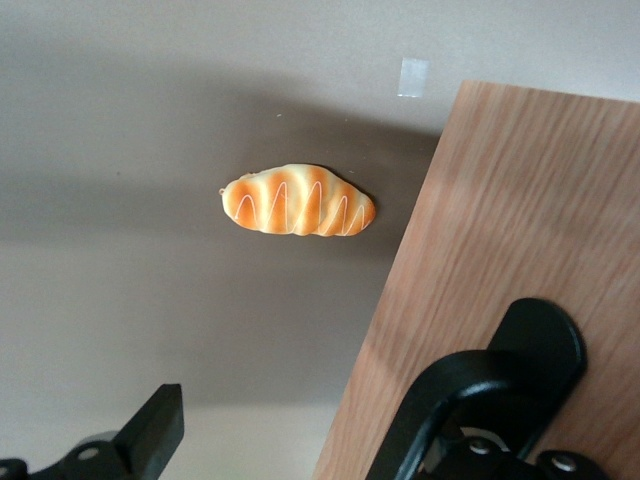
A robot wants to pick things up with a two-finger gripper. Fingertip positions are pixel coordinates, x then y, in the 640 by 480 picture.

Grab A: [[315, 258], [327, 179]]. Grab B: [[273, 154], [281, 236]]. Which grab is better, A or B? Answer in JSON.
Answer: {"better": "B", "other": "finger_hits_object"}

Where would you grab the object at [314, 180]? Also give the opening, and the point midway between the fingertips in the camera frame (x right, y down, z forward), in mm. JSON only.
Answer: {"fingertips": [[296, 237], [307, 151]], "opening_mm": 82, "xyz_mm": [-19, -44, 348]}

